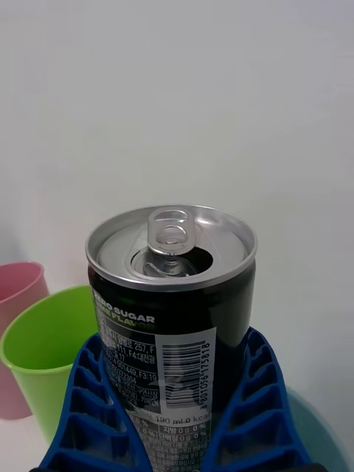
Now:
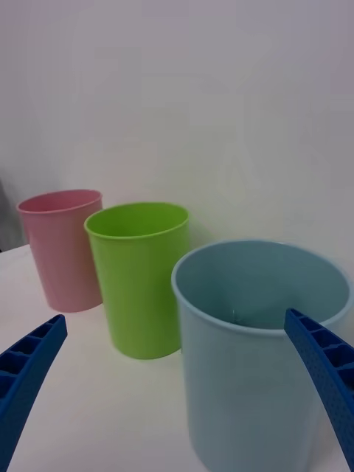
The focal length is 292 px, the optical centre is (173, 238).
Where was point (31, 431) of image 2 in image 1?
out of view
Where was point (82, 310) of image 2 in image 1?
[28, 416]
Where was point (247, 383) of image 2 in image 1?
out of view
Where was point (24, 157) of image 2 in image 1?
out of view
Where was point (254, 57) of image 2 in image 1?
[189, 112]
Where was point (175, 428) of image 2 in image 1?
out of view
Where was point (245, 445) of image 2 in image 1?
out of view
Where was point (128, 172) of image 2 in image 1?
[73, 235]
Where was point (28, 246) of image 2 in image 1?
out of view
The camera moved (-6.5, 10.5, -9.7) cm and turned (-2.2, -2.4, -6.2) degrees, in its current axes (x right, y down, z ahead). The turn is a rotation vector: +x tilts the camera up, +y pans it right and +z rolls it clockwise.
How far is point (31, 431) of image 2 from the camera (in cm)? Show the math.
In image 1: out of view, so can't triangulate
Depth by eye ≈ 36.8 cm
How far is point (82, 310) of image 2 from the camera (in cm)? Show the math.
In image 1: (28, 416)
Lens distortion: too large to triangulate
Depth by eye ≈ 60.2 cm
